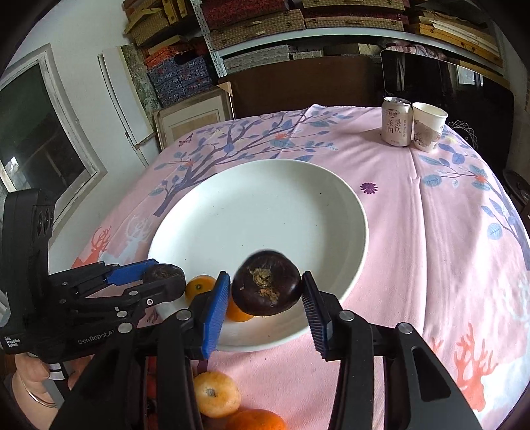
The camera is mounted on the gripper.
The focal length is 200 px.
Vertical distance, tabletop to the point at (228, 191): 1.7 cm
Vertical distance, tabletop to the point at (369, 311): 0.0 cm
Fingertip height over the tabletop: 6.9 cm
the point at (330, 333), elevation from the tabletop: 9.9 cm
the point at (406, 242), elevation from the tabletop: 0.0 cm
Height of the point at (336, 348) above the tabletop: 10.1 cm
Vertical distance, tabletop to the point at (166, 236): 2.4 cm
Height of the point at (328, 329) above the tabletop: 10.0 cm
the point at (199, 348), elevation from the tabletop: 11.6 cm
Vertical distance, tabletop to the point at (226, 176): 3.1 cm
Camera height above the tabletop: 18.6 cm
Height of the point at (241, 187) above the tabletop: 1.6 cm
